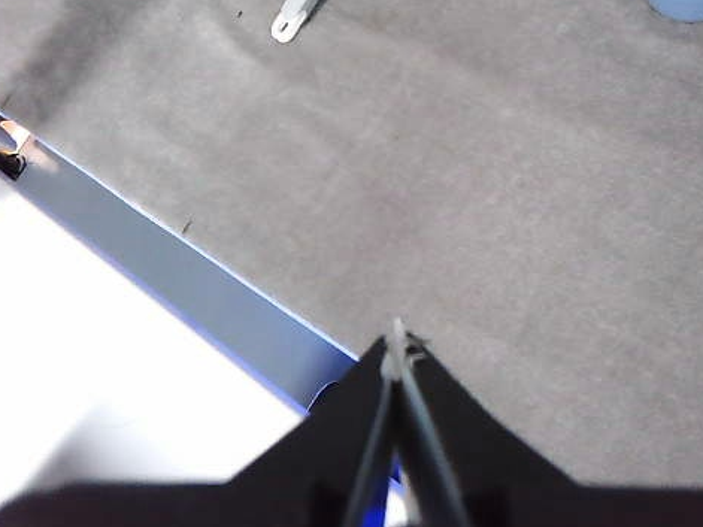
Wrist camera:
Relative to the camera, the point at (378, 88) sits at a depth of 409 mm.
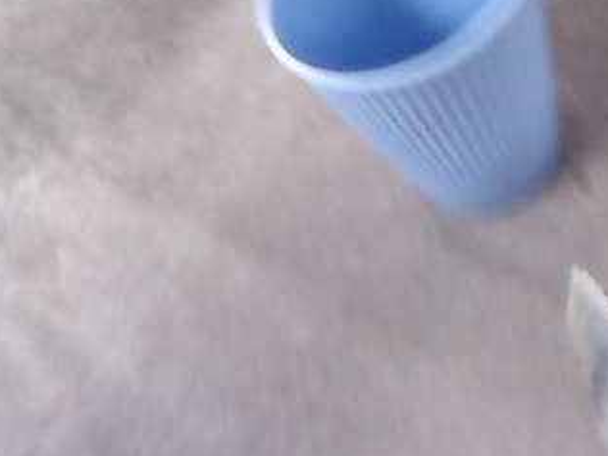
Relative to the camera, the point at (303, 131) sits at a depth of 372 mm.
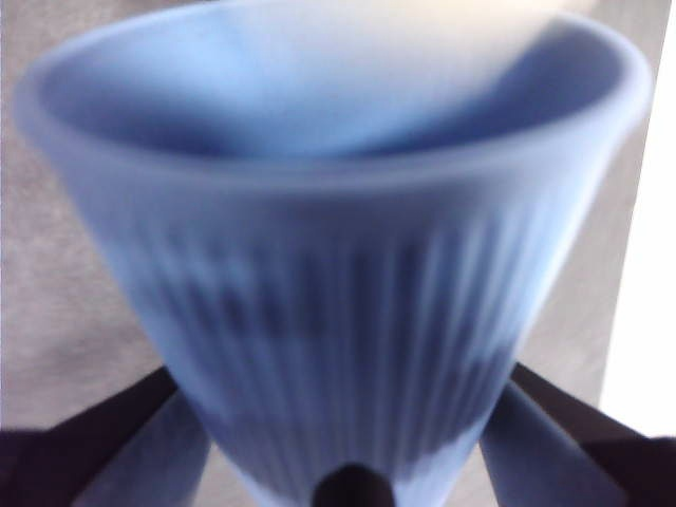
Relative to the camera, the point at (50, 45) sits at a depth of 148 mm.
